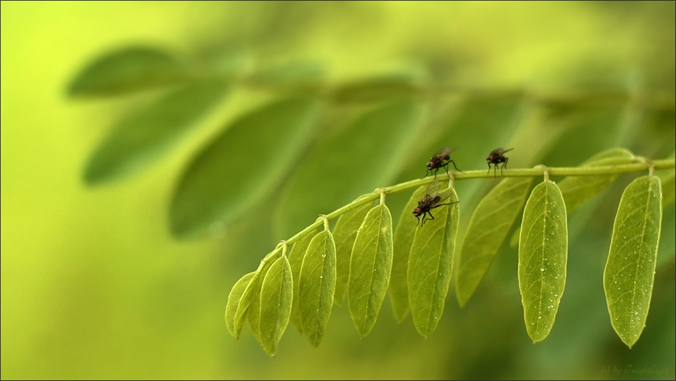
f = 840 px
What is the depth value of the black fly seen at (431, 201)?
Answer:
Approx. 12.1 cm
Estimate how far from the lens the green leaf seen at (634, 257) is.
Answer:
Approx. 12.4 cm
The spot at pixel (545, 244) is how far from the camera?
Answer:
Approx. 12.2 cm
How far does the spot at pixel (266, 315) lie from the point of view of this shot?
Answer:
Approx. 11.8 cm
Please determine how far apart the green leaf seen at (634, 257) and the black fly seen at (431, 201) are.
Answer:
Approx. 3.1 cm
